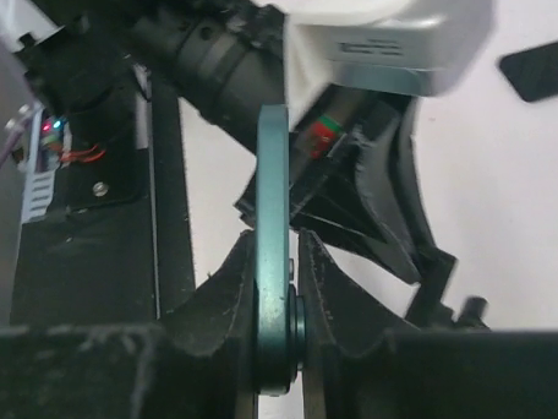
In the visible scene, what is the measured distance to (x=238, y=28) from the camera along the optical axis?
19.4 cm

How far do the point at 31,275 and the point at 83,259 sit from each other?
1.95 inches

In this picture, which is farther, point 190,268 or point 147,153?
point 147,153

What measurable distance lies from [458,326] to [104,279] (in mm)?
321

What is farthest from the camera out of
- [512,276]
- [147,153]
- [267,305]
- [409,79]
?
[147,153]

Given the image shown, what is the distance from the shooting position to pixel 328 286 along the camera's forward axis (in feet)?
0.327

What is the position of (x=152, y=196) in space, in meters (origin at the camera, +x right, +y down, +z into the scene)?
(-0.128, -0.013, 0.483)

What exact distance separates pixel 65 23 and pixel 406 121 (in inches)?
6.61

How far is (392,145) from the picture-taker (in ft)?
0.671

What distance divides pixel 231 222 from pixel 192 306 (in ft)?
1.240

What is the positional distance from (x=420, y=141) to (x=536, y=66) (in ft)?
0.587

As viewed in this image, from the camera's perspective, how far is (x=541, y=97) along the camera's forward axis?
518mm

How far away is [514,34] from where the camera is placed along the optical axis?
57.2 cm

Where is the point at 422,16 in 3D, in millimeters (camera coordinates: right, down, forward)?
(35, -47, 113)

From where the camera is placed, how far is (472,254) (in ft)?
1.447

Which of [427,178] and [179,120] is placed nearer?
[427,178]

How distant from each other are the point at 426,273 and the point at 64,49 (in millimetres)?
334

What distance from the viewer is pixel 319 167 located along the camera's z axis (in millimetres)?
184

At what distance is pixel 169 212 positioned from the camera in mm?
477

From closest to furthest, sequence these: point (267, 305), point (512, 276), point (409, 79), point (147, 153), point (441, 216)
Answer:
point (267, 305)
point (409, 79)
point (512, 276)
point (441, 216)
point (147, 153)

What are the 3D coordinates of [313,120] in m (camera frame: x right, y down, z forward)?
(0.012, -0.032, 0.169)

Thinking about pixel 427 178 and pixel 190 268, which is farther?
pixel 427 178

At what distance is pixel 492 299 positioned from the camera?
0.420 meters
